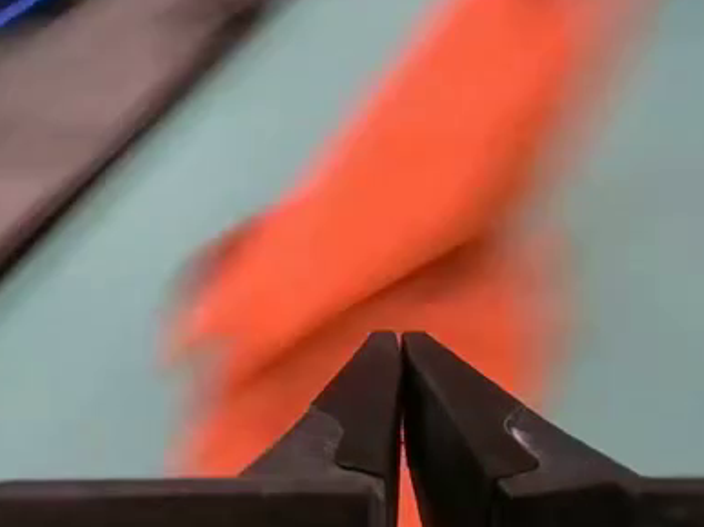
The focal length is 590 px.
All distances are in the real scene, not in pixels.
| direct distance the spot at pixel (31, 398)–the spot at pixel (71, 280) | 8.9 cm |
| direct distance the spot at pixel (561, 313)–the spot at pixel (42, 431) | 28.8 cm |
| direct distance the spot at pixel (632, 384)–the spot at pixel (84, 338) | 30.7 cm |
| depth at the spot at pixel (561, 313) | 32.2 cm |
